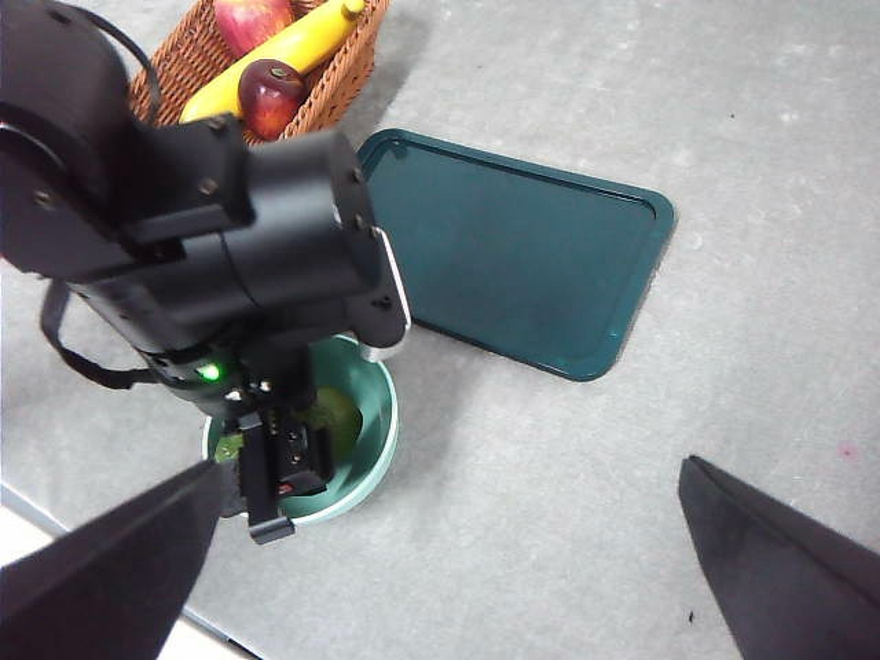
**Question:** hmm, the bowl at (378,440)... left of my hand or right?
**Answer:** Left.

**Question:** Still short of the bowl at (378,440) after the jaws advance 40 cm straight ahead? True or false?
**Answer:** False.

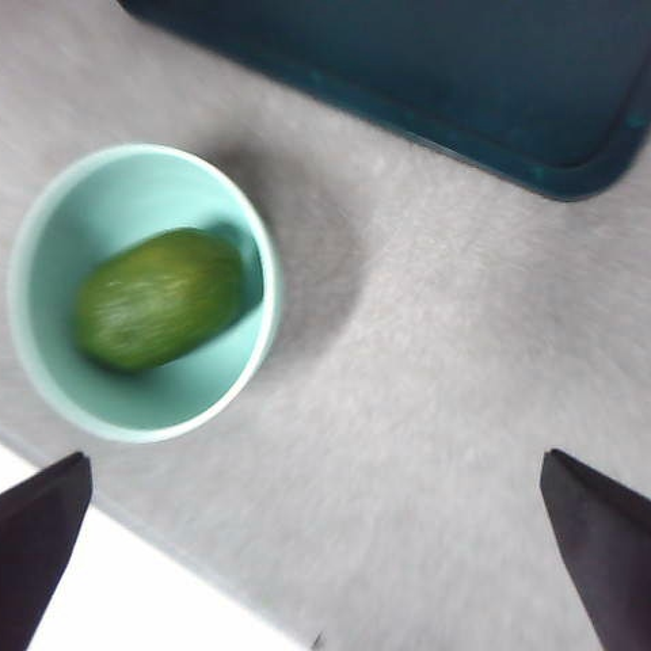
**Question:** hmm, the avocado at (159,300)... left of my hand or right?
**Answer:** Left.

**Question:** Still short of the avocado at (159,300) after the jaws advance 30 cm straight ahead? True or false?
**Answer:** False.

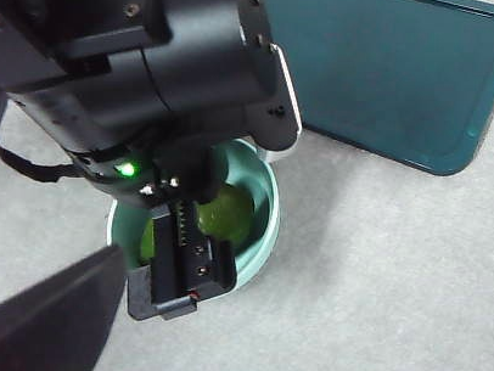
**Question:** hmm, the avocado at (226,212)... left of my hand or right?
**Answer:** Left.

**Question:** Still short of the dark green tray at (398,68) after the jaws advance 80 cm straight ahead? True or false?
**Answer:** False.

